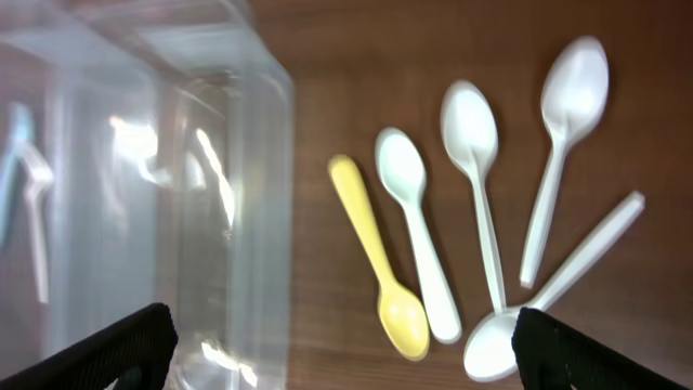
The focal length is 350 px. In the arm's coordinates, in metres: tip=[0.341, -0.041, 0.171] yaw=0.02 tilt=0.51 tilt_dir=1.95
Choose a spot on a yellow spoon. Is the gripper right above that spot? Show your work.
Yellow spoon: at (378, 260)
Where the gripper would land: (390, 248)
Offset right in the picture ≈ -0.009 m
Offset up in the picture ≈ -0.009 m
Picture right, in the arm's axes = (cos(yaw), sin(yaw)) = (cos(0.02), sin(0.02)) = (1.000, 0.020)
Picture up, in the arm's axes = (-sin(yaw), cos(yaw)) = (-0.020, 1.000)
Move = offset right × picture right + offset up × picture up = -0.009 × (1.000, 0.020) + (-0.009) × (-0.020, 1.000) = (-0.009, -0.009) m
Goal = tip + move = (0.341, -0.041) + (-0.009, -0.009) = (0.332, -0.050) m
Length of the move = √((-0.009)² + (-0.009)²) = 0.013 m
Lined up (within 0.02 m)? 0.013 < 0.02, so yes
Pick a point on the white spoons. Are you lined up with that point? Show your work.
White spoons: at (417, 234)
Where the gripper would land: (390, 248)
Offset right in the picture ≈ 0.020 m
Offset up in the picture ≈ 0.012 m
Picture right, in the arm's axes = (cos(yaw), sin(yaw)) = (cos(0.02), sin(0.02)) = (1.000, 0.020)
Picture up, in the arm's axes = (-sin(yaw), cos(yaw)) = (-0.020, 1.000)
Move = offset right × picture right + offset up × picture up = 0.020 × (1.000, 0.020) + 0.012 × (-0.020, 1.000) = (0.020, 0.012) m
Goal = tip + move = (0.341, -0.041) + (0.020, 0.012) = (0.361, -0.029) m
Length of the move = √(0.020² + 0.012²) = 0.023 m
Lined up (within 0.02 m)? 0.023 ≥ 0.02, so no
